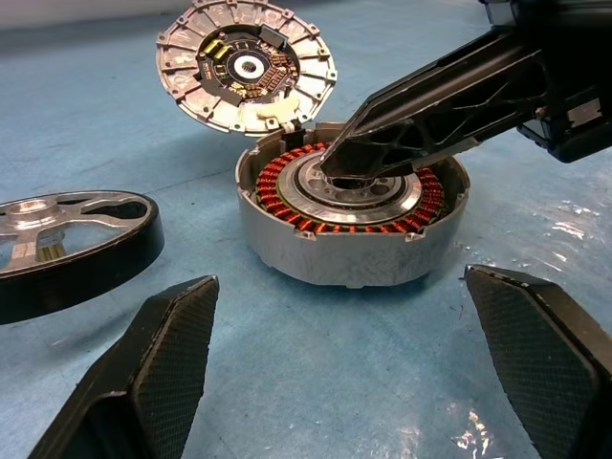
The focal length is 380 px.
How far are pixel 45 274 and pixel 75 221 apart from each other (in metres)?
0.04

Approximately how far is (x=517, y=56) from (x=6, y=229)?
17.2 centimetres

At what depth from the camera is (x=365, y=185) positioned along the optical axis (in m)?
0.15

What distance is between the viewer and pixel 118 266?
0.12 meters

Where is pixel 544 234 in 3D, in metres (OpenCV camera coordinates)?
(0.116, 0.001, 0.183)

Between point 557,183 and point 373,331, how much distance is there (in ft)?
0.53

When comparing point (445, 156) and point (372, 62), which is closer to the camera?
point (445, 156)

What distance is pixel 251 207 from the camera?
0.452ft

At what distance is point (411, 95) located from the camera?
11.9 centimetres

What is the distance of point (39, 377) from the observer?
4.83 inches

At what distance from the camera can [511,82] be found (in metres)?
0.10

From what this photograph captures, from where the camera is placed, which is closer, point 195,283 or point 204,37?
point 195,283

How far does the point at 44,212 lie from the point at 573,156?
177 mm

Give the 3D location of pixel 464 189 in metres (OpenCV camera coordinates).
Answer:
(0.062, -0.017, 0.149)

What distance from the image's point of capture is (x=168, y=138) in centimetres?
25.2

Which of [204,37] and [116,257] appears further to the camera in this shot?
[204,37]

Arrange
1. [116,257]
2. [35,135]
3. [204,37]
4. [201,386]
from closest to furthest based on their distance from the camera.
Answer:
[201,386]
[116,257]
[204,37]
[35,135]

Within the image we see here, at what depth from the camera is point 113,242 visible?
0.12 meters

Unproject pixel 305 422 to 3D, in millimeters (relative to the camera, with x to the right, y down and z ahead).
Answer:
(-1, 57, 112)

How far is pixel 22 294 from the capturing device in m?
0.10

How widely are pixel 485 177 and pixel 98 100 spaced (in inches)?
11.69

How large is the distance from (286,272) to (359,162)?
4.8cm

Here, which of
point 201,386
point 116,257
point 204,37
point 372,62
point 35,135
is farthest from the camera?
point 372,62
